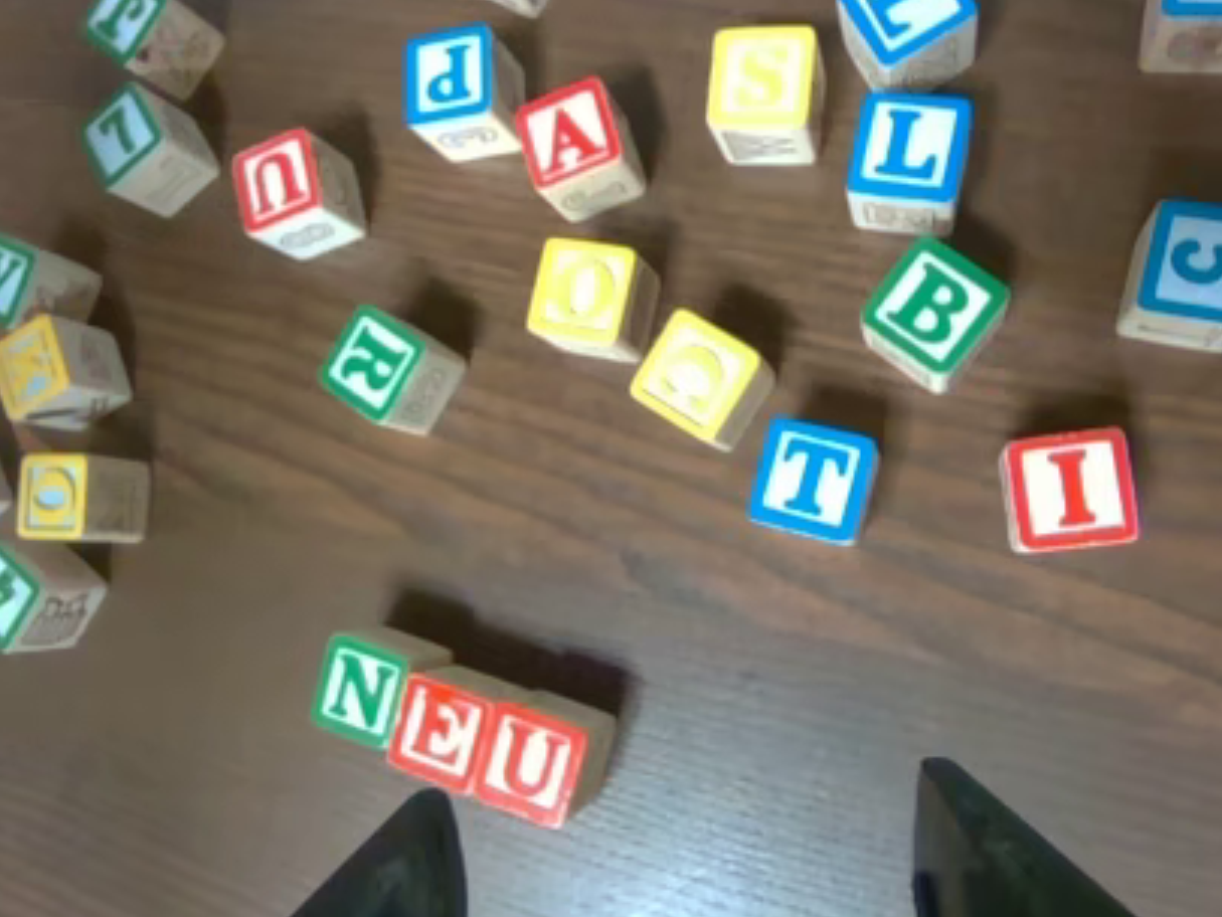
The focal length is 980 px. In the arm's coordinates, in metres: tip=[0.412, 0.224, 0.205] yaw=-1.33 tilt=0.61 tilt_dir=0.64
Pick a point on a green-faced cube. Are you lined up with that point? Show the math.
Green-faced cube: pixel (939, 306)
Where the gripper would land if lowered straight down: (844, 704)
Error right in the image ≈ 0.031 m
Error up in the image ≈ 0.110 m
Image right, in the arm's axes = (cos(yaw), sin(yaw)) = (cos(-1.33), sin(-1.33)) = (0.238, -0.971)
Image up, in the arm's axes = (-sin(yaw), cos(yaw)) = (0.971, 0.238)
Move = error right × image right + error up × image up = 0.031 × (0.238, -0.971) + 0.110 × (0.971, 0.238) = (0.114, -0.004) m
New position = tip + move = (0.412, 0.224) + (0.114, -0.004) = (0.526, 0.220) m
Distance to move = √(0.114² + (-0.004)²) = 0.114 m
Lined up (within 0.02 m)? 0.114 ≥ 0.02, so no
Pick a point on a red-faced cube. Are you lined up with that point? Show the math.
Red-faced cube: pixel (1066, 472)
Where the gripper would land if lowered straight down: (844, 704)
Error right in the image ≈ 0.061 m
Error up in the image ≈ 0.063 m
Image right, in the arm's axes = (cos(yaw), sin(yaw)) = (cos(-1.33), sin(-1.33)) = (0.238, -0.971)
Image up, in the arm's axes = (-sin(yaw), cos(yaw)) = (0.971, 0.238)
Move = error right × image right + error up × image up = 0.061 × (0.238, -0.971) + 0.063 × (0.971, 0.238) = (0.076, -0.044) m
New position = tip + move = (0.412, 0.224) + (0.076, -0.044) = (0.488, 0.180) m
Distance to move = √(0.076² + (-0.044)²) = 0.088 m
Lined up (within 0.02 m)? 0.088 ≥ 0.02, so no
